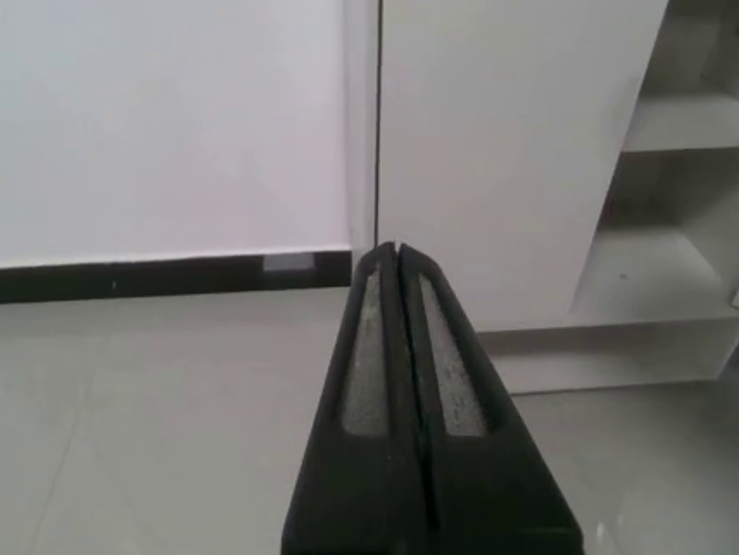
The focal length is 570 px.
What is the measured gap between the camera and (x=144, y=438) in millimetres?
637

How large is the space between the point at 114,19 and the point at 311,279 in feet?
1.318

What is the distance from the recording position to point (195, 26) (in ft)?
2.021

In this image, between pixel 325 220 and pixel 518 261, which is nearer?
pixel 518 261

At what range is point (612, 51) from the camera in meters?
0.444

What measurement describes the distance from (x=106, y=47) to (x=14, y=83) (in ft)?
0.381

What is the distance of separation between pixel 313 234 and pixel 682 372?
51.0 cm

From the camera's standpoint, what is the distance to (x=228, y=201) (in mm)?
741

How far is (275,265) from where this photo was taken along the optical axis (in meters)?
0.798

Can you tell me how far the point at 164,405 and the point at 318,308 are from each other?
0.788 feet

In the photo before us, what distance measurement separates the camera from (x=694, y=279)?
0.670 meters

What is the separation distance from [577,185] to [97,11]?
52.4cm

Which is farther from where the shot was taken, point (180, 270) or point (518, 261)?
point (180, 270)

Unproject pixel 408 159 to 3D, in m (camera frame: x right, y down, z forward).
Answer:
(0.031, -0.097, 0.474)

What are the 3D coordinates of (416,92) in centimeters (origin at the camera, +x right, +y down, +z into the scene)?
(3.6, -14.2, 44.0)

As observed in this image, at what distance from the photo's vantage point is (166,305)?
2.586 ft

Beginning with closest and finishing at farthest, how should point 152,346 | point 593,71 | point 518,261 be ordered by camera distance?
point 593,71 → point 518,261 → point 152,346

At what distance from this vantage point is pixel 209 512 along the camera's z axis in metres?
0.574

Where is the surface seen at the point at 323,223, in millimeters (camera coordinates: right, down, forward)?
(-65, -73, 777)

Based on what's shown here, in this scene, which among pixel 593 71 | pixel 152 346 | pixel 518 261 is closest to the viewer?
pixel 593 71

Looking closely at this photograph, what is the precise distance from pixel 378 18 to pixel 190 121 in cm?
35.0

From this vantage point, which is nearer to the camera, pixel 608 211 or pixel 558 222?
pixel 558 222

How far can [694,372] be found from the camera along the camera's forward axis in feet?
2.365
